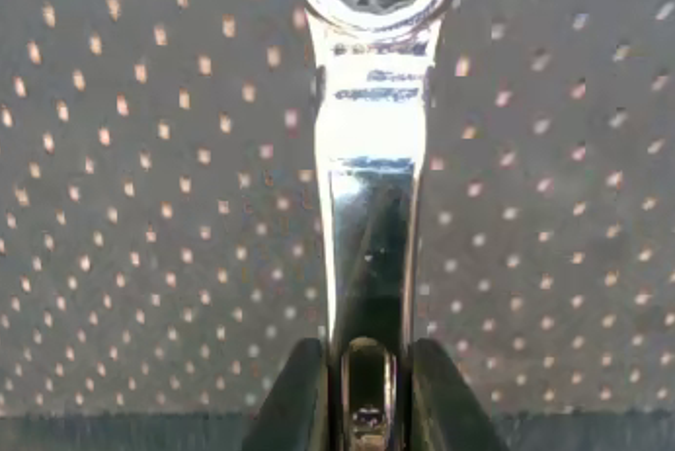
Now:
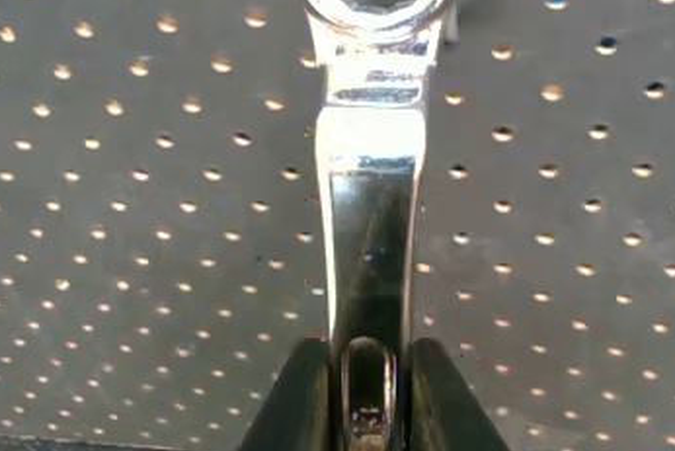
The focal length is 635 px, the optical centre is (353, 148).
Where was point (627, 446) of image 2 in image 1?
[569, 369]
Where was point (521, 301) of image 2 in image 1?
[465, 244]
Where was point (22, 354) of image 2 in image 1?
[51, 333]
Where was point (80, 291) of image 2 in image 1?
[100, 270]
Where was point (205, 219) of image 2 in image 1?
[203, 197]
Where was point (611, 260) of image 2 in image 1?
[530, 202]
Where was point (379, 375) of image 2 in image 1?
on the gripper
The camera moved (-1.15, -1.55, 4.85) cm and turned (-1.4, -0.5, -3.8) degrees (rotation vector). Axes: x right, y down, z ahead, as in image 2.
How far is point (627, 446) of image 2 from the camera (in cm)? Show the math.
Same point in image 1: (569, 369)
Lens distortion: small
With the camera's turn undone = (569, 369) rotated by (1.4, 0.5, 3.8) degrees = (559, 366)
Parallax in y = 366 − 446 = -80 px
Pixels from centre = 366 − 148 = 218 px
Depth = (focal length × move down − pixels from centre × move ahead) ÷ parallax = (635 × (-1.55) − 218 × 4.85) ÷ (-80) = (-984.25 − 1057.3) ÷ (-80) = -2041.55 ÷ (-80) = 25.5 cm
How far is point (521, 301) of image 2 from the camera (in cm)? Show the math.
Same point in image 1: (465, 244)
Lens distortion: small
With the camera's turn undone = (465, 244) rotated by (1.4, 0.5, 3.8) degrees = (464, 236)
Parallax in y = 236 − 301 = -65 px
Pixels from centre = 236 − 148 = 88 px
Depth = (focal length × move down − pixels from centre × move ahead) ÷ parallax = (635 × (-1.55) − 88 × 4.85) ÷ (-65) = (-984.25 − 426.8) ÷ (-65) = -1411.05 ÷ (-65) = 21.7 cm
